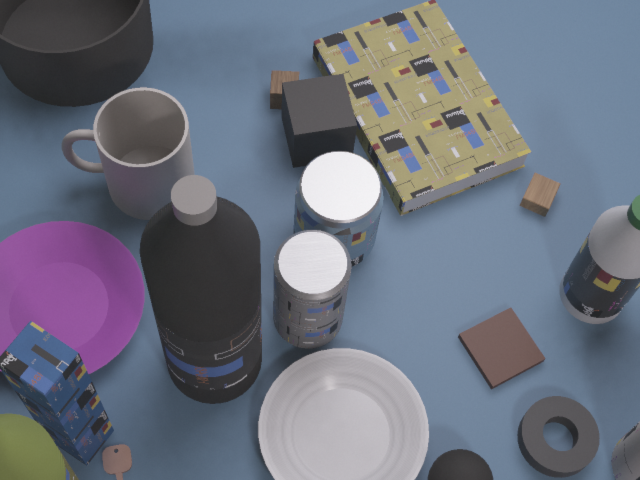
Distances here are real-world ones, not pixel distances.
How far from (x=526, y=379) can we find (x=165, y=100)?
1.403 ft

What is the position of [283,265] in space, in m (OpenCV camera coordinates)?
(-0.031, 0.022, 0.881)

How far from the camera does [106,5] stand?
1.143 meters

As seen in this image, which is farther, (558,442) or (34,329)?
(558,442)

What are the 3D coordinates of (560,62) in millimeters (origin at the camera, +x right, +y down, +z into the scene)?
(263, -194, 1141)

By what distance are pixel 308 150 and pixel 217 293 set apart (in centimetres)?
33.2

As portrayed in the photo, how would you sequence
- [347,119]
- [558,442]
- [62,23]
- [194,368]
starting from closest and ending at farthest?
[194,368]
[558,442]
[347,119]
[62,23]

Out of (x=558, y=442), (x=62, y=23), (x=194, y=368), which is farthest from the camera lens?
(x=62, y=23)

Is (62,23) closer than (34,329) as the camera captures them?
No

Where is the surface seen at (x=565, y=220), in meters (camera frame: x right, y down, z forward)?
(0.247, -0.020, 1.053)

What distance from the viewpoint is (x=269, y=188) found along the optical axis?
1054mm

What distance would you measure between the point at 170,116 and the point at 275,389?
282 mm

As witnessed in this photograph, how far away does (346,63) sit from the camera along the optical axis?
3.581 ft

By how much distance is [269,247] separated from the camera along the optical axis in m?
1.024

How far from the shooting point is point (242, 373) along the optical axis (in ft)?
2.974

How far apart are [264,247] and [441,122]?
0.730 feet

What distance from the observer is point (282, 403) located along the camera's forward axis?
93.9 cm

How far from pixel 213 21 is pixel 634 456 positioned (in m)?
0.628

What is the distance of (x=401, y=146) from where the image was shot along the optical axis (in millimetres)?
1049

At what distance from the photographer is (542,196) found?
104.4 cm

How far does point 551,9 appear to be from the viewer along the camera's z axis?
117.4cm

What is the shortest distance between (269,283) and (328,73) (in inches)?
9.50
